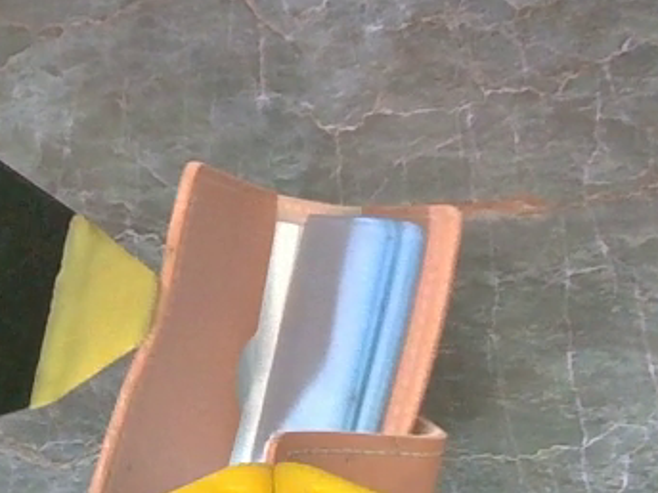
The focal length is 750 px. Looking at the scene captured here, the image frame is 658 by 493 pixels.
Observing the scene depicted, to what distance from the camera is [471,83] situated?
0.694 feet

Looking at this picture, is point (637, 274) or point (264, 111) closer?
point (637, 274)

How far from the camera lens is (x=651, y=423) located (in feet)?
0.630

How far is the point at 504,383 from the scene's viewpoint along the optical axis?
0.203 m

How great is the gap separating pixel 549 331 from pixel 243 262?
82mm

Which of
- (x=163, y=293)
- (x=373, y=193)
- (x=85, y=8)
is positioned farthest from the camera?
(x=85, y=8)

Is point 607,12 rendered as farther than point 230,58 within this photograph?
No

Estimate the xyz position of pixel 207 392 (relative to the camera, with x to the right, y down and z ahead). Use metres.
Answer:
(-0.030, 0.036, 0.185)

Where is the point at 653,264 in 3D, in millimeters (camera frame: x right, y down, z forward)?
(81, 4, 194)

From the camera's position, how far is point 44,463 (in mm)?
246

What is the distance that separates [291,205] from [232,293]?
0.031 meters

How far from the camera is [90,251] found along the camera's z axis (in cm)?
13.8

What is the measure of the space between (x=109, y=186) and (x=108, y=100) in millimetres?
30

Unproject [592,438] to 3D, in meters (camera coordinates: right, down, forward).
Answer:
(0.066, 0.049, 0.196)

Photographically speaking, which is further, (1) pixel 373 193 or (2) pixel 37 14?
(2) pixel 37 14

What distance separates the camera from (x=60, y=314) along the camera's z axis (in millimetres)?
135

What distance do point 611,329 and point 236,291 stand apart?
9.6cm

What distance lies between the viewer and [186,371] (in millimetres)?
179

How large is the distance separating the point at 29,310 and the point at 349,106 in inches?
4.77

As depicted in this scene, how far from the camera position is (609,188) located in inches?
7.82

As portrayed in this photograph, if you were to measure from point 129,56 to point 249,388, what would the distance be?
4.88 inches

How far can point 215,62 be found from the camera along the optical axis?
0.777 feet

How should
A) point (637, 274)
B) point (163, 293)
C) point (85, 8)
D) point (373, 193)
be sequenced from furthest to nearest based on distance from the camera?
1. point (85, 8)
2. point (373, 193)
3. point (637, 274)
4. point (163, 293)
